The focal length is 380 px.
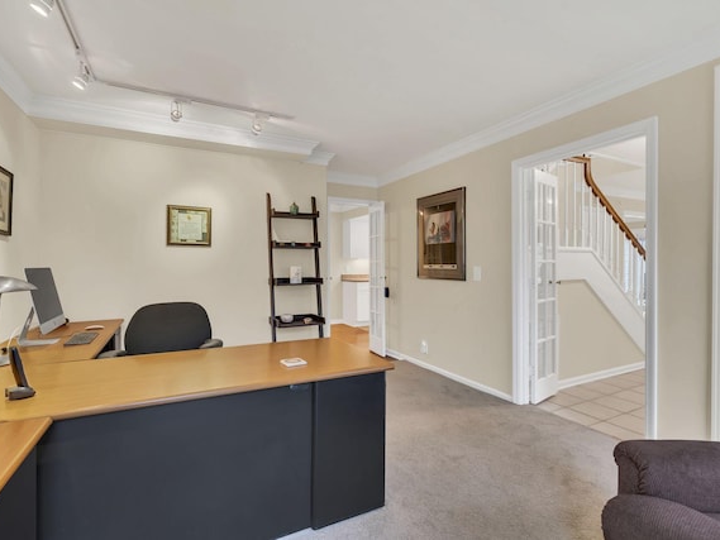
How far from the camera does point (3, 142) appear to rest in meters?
2.53

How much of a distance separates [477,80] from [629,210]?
4959mm

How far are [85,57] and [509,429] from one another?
3672mm

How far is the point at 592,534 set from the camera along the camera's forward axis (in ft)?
5.69

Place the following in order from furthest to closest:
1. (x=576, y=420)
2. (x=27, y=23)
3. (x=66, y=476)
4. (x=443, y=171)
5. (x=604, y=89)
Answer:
(x=443, y=171), (x=576, y=420), (x=604, y=89), (x=27, y=23), (x=66, y=476)

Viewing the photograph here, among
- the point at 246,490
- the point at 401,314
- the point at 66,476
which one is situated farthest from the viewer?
the point at 401,314

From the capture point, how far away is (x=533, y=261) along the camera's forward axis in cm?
323

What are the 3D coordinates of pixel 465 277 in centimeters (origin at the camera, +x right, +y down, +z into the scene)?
(106, 8, 382)

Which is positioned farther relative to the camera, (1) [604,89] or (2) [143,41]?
(1) [604,89]

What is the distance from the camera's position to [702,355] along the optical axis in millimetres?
2095

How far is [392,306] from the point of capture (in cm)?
509

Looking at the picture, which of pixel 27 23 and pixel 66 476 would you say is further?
pixel 27 23

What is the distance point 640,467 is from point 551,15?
2.01 m

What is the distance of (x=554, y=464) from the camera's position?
7.62ft

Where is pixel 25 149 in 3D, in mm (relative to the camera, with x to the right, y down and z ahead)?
(-2480, -893, 2901)

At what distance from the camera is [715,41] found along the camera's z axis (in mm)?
2004

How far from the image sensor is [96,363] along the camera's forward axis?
6.25ft

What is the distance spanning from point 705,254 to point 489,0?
1.78m

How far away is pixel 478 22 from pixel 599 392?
3.42 m

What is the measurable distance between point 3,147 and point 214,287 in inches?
70.8

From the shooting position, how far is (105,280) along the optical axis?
133 inches

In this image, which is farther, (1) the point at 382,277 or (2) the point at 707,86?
(1) the point at 382,277

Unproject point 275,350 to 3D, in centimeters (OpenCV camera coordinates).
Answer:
(-47, 45, 216)
